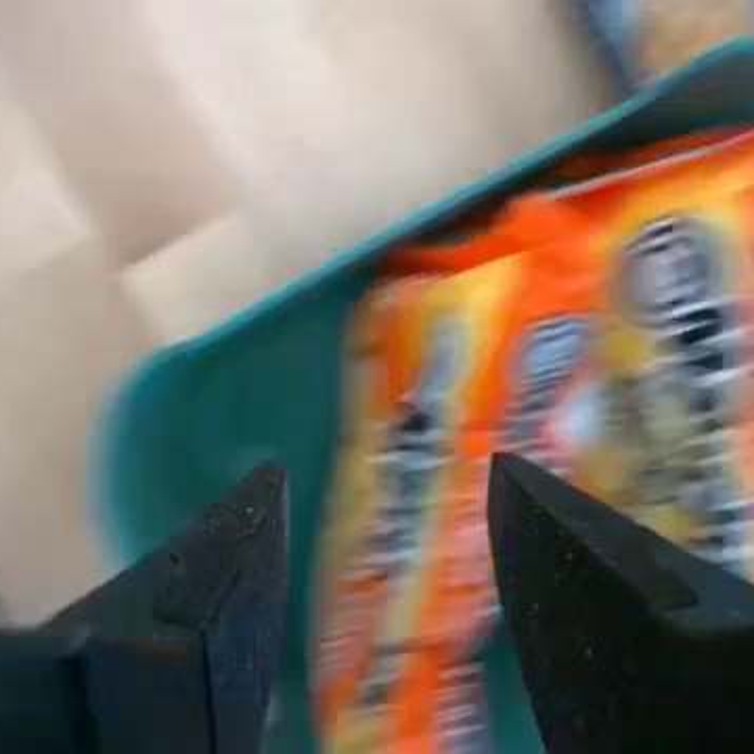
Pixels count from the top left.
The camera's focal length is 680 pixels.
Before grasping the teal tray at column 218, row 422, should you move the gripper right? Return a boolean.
false
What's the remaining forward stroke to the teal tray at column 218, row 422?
approximately 11.1 centimeters
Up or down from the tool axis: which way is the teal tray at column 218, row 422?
down
